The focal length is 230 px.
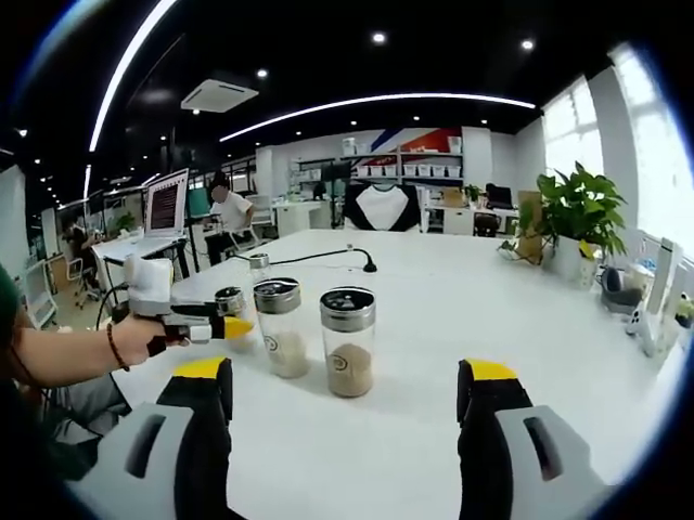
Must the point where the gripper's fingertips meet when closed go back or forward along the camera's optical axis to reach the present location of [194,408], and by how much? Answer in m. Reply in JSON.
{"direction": "back", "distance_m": 0.071}

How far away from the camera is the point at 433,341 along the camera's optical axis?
31.5 centimetres

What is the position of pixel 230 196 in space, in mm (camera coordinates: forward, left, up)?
(2225, 1253, 693)

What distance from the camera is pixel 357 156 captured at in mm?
5009

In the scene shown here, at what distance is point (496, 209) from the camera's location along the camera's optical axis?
2.40 m

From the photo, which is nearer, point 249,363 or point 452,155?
point 249,363

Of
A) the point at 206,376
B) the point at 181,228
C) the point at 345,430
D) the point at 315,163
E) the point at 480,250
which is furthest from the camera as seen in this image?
the point at 315,163

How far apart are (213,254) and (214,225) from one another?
312 mm

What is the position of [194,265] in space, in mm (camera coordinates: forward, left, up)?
(1750, 1354, -57)

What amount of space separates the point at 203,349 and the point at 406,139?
5.54m

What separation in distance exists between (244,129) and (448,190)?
13.548 feet

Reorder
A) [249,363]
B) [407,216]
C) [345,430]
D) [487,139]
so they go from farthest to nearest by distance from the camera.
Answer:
[487,139]
[407,216]
[249,363]
[345,430]

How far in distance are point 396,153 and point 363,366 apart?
524.3cm

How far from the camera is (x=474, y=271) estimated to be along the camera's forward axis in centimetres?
57.6

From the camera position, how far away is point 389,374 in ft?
0.86

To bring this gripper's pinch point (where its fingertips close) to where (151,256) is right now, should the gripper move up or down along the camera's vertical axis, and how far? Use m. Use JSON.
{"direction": "up", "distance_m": 0.066}

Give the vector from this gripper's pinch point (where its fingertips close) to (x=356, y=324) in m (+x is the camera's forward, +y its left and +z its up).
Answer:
(0.069, 0.001, -0.002)

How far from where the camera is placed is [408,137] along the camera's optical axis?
464.7 cm

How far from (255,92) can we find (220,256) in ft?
7.65

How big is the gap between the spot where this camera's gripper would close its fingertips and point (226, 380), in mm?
79

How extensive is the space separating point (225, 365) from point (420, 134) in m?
5.60

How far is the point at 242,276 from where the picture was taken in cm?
61.5

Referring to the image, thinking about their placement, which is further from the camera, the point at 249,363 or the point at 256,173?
the point at 256,173

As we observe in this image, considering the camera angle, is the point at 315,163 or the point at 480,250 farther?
the point at 315,163

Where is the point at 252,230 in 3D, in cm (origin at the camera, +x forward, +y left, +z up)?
(245.7, 105.8, 33.8)

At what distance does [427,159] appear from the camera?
4507 millimetres

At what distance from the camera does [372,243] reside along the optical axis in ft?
3.08
